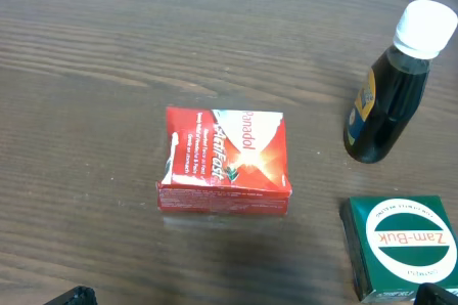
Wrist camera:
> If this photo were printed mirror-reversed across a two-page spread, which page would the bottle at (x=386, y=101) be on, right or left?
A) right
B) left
B)
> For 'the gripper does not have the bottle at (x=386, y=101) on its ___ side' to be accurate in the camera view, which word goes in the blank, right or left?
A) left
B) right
A)
